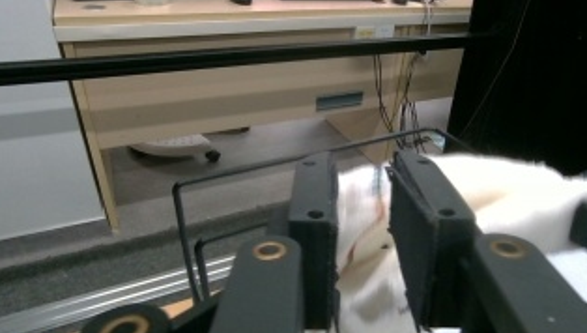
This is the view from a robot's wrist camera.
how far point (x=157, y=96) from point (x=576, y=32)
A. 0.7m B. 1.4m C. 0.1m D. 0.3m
B
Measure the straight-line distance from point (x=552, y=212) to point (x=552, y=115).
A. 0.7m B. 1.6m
B
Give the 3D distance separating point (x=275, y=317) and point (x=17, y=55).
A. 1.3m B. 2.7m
A
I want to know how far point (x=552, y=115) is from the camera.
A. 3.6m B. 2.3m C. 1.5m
C
